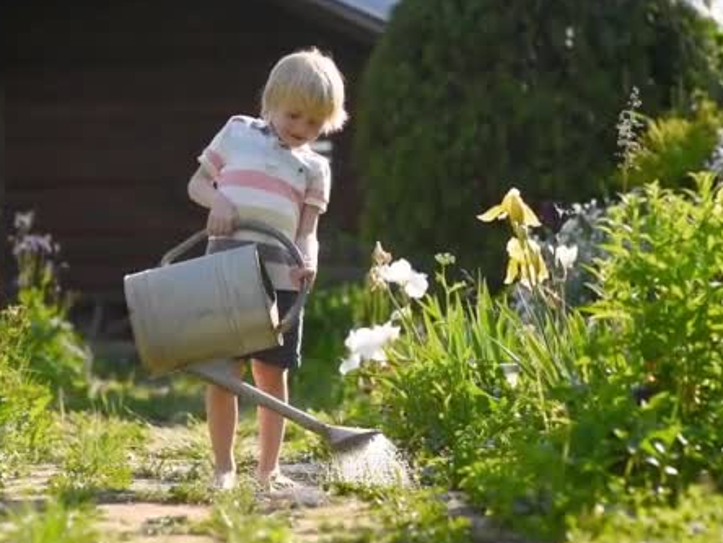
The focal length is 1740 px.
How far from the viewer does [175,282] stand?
4.54 metres

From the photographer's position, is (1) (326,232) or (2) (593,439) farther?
(1) (326,232)

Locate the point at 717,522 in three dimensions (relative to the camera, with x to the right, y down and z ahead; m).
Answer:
(0.72, 0.51, 3.55)

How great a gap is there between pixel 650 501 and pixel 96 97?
878 cm

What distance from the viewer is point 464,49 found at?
9447 mm

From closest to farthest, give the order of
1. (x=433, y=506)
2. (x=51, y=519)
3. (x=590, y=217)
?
(x=51, y=519)
(x=433, y=506)
(x=590, y=217)

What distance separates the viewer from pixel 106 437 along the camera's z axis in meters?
5.38

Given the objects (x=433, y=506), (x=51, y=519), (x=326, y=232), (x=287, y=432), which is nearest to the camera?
(x=51, y=519)

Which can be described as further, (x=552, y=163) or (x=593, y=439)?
(x=552, y=163)

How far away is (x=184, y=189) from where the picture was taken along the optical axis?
39.6 ft

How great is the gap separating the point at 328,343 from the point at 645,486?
6.94 meters

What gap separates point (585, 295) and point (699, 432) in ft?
13.0

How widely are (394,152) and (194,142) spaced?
291cm

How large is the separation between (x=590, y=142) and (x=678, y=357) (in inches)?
208

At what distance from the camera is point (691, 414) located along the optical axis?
411 cm

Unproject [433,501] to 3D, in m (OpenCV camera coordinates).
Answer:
(0.17, 0.55, 4.16)

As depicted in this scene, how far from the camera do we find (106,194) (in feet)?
39.3

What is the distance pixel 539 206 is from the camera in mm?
9113

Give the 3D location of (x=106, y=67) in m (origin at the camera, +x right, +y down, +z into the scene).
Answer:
(-1.76, -1.41, 12.00)

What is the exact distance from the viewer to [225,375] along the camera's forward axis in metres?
4.57

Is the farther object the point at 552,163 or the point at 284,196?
the point at 552,163

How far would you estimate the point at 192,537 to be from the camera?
12.6 ft

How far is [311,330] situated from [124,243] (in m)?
1.70
